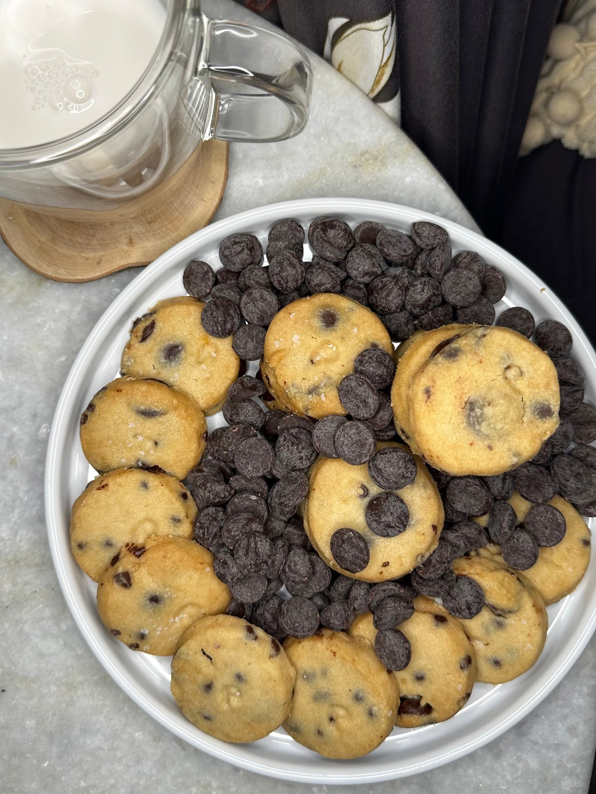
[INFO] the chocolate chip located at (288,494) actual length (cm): 1.9
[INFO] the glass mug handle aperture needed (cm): 3.9
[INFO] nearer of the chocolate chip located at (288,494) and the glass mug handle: glass mug handle
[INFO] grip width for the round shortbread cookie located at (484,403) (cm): 5.4
